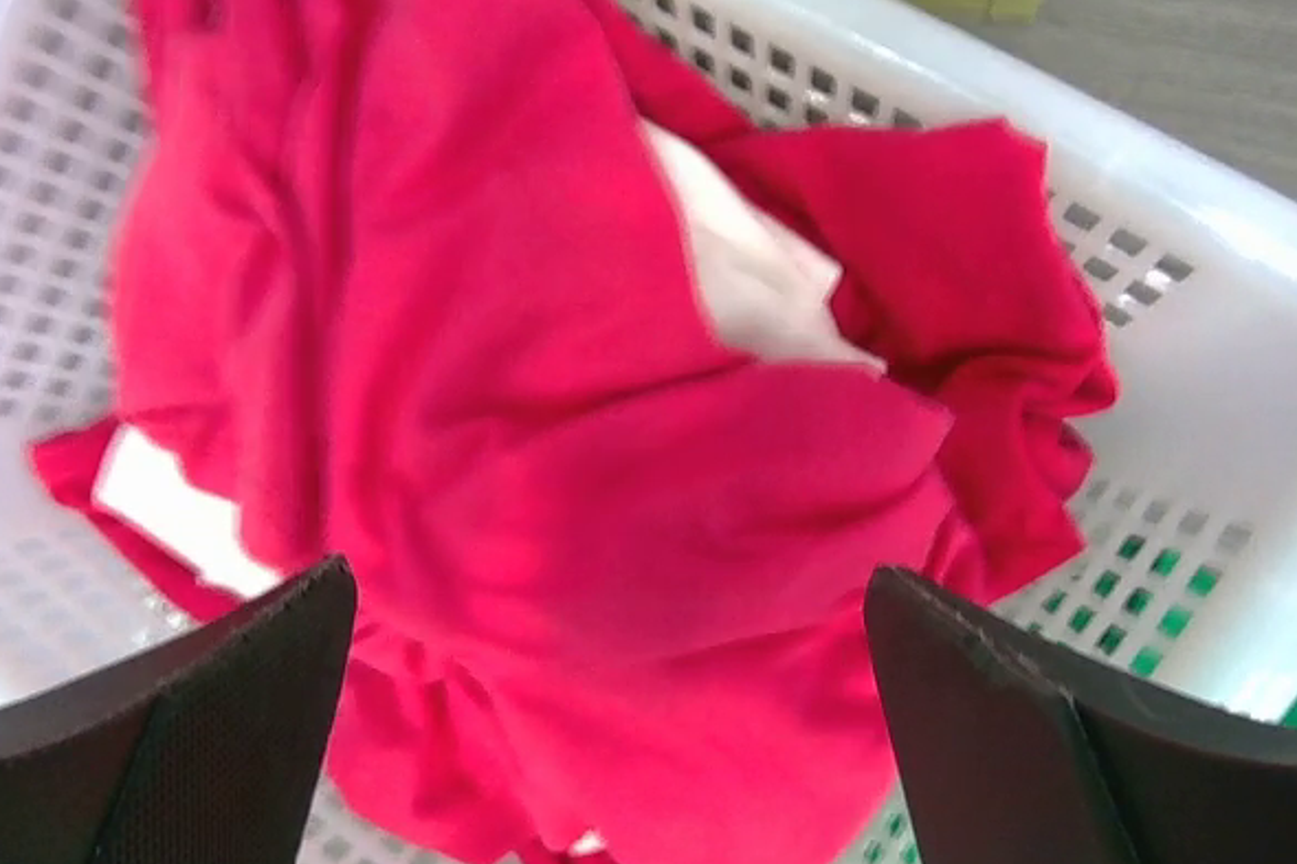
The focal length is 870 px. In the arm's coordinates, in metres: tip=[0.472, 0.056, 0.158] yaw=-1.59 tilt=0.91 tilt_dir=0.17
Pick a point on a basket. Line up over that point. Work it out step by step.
Basket: at (794, 31)
Going straight down, the gripper lands at: (670, 557)
Offset right in the picture: about 0.028 m
Offset up in the picture: about 0.116 m
Picture right, in the arm's axes = (cos(yaw), sin(yaw)) = (cos(-1.59), sin(-1.59)) = (-0.019, -1.000)
Picture up, in the arm's axes = (-sin(yaw), cos(yaw)) = (1.000, -0.019)
Move = offset right * picture right + offset up * picture up = 0.028 * (-0.019, -1.000) + 0.116 * (1.000, -0.019) = (0.115, -0.030) m
Goal = tip + move = (0.472, 0.056) + (0.115, -0.030) = (0.587, 0.026) m
Length of the move = sqrt(0.115^2 + (-0.030)^2) = 0.119 m
Lined up before moving (within 0.02 m)? 0.119 >= 0.02, so no
